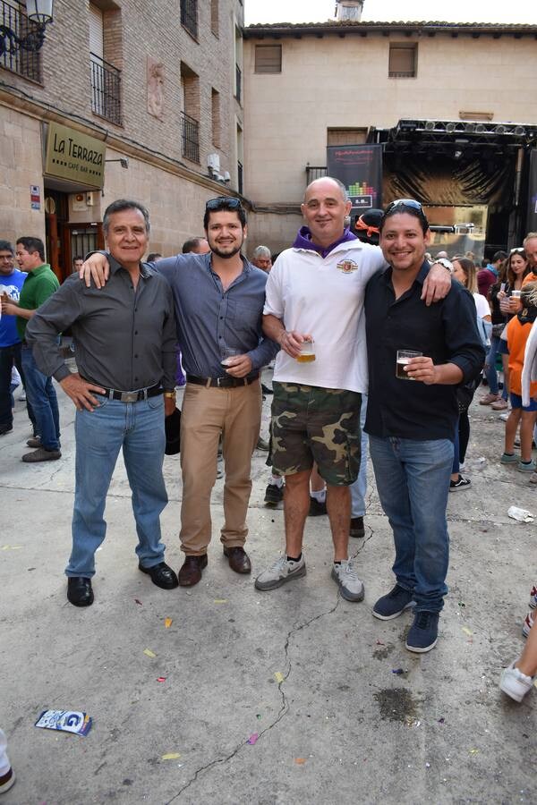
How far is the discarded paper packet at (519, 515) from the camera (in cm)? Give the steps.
Edges: (507, 509), (533, 520)
True size ≈ 20.4 cm
Apparent size = √((533 − 507)² + (520 − 509)²) = 28 px
Focal length ≈ 580 px
Distance from the camera = focal length × true size / apparent size = 580 × 20.4 / 28 = 422.6 cm
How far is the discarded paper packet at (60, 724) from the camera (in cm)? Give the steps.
Edges: (39, 715), (92, 726)
True size ≈ 20.4 cm
Apparent size = √((92 − 39)² + (726 − 715)²) = 54 px
Distance from the camera = focal length × true size / apparent size = 580 × 20.4 / 54 = 219.1 cm
